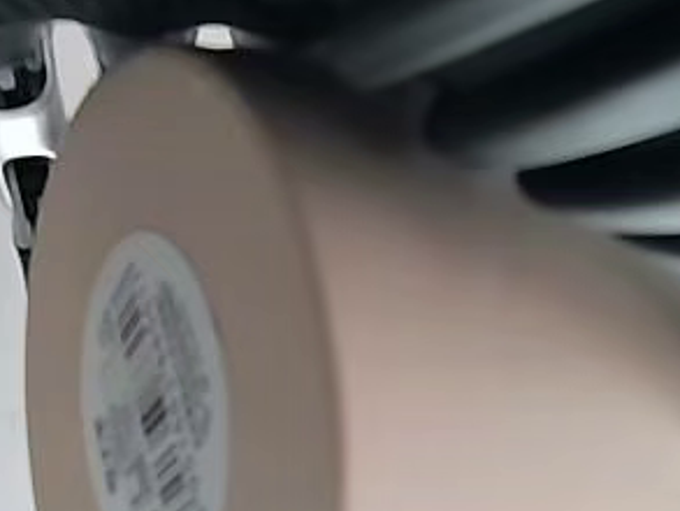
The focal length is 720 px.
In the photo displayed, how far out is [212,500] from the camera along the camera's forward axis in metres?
0.073

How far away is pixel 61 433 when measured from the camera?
10.1 centimetres

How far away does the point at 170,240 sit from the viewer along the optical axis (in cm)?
8.1

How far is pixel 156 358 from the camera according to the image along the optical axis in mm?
82

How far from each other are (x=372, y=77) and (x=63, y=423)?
6.7 centimetres

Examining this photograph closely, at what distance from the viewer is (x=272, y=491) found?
6.6 centimetres

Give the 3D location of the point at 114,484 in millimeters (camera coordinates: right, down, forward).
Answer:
(-29, 29, 88)

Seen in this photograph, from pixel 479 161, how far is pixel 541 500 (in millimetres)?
34

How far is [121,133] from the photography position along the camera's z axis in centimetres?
8.9

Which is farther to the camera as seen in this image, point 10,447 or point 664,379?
point 10,447

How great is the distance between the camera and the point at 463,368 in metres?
0.070

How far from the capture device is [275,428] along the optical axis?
0.218ft

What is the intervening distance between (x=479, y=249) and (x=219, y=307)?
0.087ft

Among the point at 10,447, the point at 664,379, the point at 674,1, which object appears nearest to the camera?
the point at 674,1

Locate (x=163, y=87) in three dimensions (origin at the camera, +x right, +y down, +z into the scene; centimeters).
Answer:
(-1.9, -1.8, 8.2)

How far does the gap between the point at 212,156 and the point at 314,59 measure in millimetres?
14

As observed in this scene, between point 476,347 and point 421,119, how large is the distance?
2.4 centimetres

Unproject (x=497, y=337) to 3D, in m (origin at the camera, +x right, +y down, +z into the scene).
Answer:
(0.015, 0.008, 0.073)

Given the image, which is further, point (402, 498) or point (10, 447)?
point (10, 447)

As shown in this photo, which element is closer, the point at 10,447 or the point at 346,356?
the point at 346,356

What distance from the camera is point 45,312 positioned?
10.7 cm

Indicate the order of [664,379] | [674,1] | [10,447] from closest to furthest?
[674,1] < [664,379] < [10,447]
